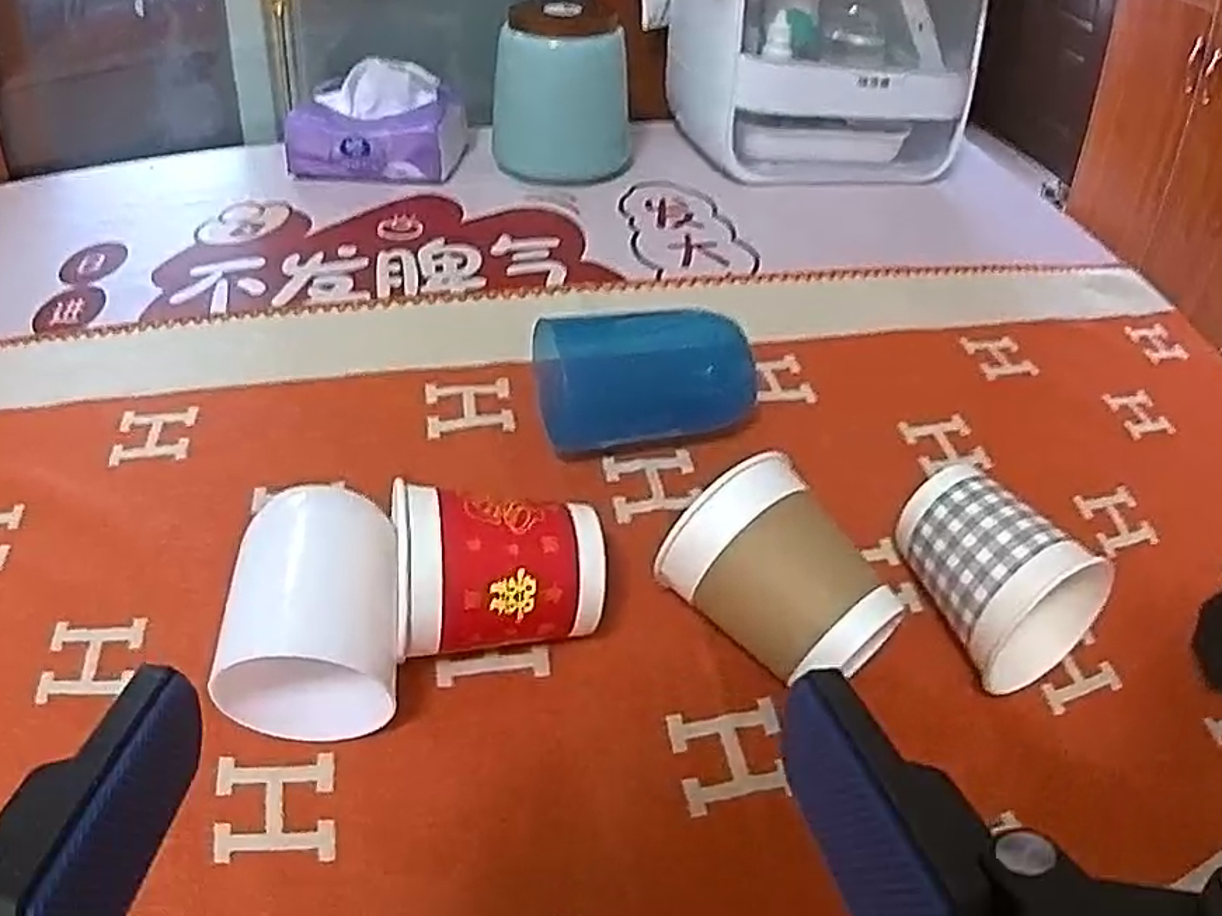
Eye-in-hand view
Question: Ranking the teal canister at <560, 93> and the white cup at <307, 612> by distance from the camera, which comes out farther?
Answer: the teal canister

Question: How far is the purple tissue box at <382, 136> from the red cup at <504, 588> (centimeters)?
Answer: 46.4 centimeters

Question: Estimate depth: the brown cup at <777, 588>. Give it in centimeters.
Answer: 30.4 centimeters

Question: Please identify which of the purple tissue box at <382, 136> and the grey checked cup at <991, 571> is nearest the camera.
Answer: the grey checked cup

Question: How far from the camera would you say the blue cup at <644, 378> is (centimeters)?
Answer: 40.7 centimeters

